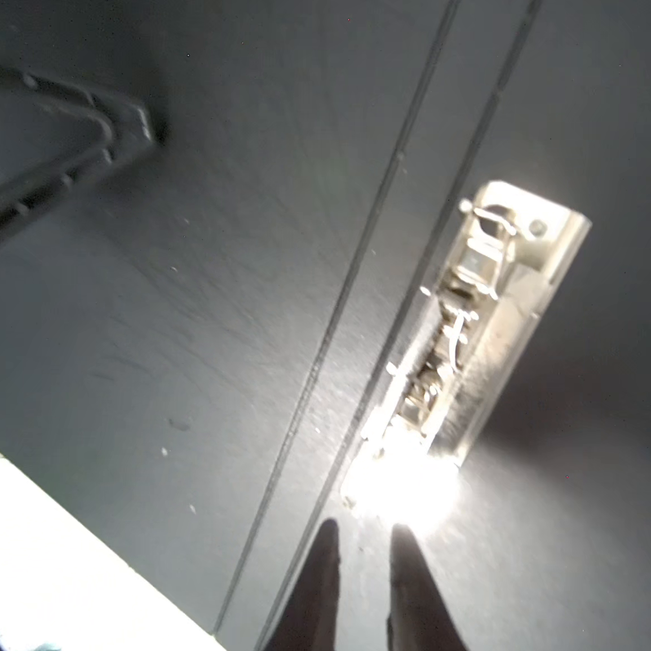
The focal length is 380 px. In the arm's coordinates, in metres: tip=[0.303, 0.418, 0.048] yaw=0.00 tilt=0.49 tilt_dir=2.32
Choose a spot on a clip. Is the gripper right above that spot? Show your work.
Clip: at (476, 323)
Spot straight below the gripper: (396, 474)
Gap right in the image ≈ 0.025 m
Gap up in the image ≈ 0.049 m
Image right, in the arm's axes = (cos(yaw), sin(yaw)) = (cos(0.00), sin(0.00)) = (1.000, 0.000)
Image up, in the arm's axes = (-sin(yaw), cos(yaw)) = (0.000, 1.000)
Move = gap right × image right + gap up × image up = 0.025 × (1.000, 0.000) + 0.049 × (0.000, 1.000) = (0.025, 0.049) m
Target = tip + move = (0.303, 0.418) + (0.025, 0.049) = (0.328, 0.467) m
Distance to move = √(0.025² + 0.049²) = 0.055 m
Lined up (within 0.02 m)? 0.055 ≥ 0.02, so no
